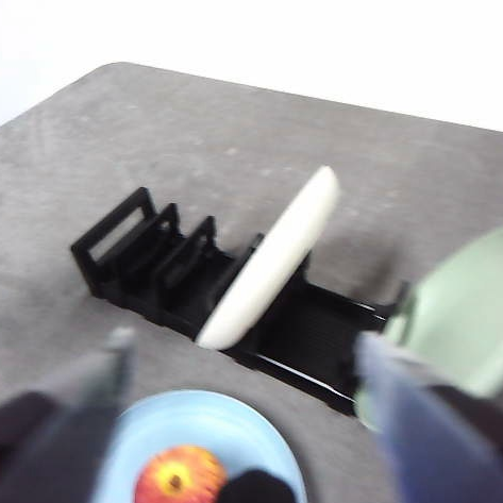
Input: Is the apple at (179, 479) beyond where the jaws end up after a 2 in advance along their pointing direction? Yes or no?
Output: yes
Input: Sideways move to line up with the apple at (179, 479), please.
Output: left 0.049 m
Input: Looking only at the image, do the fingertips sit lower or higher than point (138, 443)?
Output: higher
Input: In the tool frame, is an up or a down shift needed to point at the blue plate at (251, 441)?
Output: down
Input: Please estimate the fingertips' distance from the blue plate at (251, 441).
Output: 0.312 m
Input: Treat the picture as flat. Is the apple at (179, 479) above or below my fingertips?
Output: below
